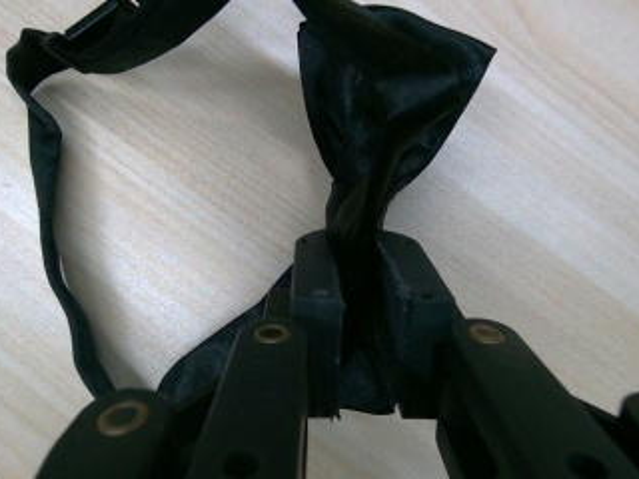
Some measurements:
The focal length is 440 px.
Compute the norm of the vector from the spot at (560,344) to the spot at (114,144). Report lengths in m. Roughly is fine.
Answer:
Approx. 0.14 m
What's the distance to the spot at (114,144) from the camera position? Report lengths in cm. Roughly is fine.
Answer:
Approx. 13 cm
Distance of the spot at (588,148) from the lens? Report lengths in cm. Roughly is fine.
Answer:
Approx. 13 cm
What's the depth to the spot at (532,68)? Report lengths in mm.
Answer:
Approx. 129 mm
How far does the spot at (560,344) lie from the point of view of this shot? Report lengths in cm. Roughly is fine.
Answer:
Approx. 13 cm
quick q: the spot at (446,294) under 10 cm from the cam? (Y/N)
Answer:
Y
